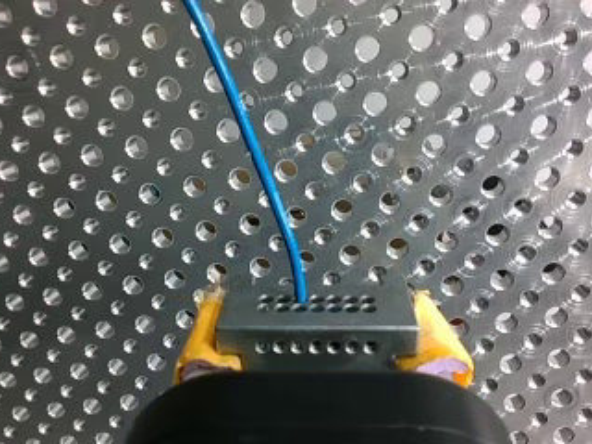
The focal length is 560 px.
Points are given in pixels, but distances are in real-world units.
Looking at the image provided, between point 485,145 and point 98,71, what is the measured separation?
15.6 cm

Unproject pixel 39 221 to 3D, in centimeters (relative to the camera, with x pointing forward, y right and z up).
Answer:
(25.1, -11.4, 0.0)

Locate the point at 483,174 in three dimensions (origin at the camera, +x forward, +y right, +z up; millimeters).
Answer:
(219, 74, 19)

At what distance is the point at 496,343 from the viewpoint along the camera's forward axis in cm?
23.9

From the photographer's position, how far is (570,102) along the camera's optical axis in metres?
0.21

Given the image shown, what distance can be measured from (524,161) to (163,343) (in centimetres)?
17.7

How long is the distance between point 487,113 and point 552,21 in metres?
0.04

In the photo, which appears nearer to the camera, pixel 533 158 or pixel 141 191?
pixel 533 158

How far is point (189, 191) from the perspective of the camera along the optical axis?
9.39 inches

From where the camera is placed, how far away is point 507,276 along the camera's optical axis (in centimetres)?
23.3

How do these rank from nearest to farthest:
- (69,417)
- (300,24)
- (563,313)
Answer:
(300,24) < (563,313) < (69,417)

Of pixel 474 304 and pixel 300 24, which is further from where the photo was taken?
pixel 474 304

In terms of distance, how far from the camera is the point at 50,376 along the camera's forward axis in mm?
277

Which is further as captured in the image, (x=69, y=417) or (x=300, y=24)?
(x=69, y=417)

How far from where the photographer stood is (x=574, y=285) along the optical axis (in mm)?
227

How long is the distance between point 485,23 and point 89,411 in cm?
25.1

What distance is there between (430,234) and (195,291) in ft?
0.35

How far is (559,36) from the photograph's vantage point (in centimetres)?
20.1

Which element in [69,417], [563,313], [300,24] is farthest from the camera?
[69,417]

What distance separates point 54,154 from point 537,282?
0.688 ft

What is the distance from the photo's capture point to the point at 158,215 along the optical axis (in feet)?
0.80

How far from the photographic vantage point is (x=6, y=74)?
0.765 ft

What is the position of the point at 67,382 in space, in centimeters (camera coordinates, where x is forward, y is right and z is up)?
(27.5, -11.2, -7.9)
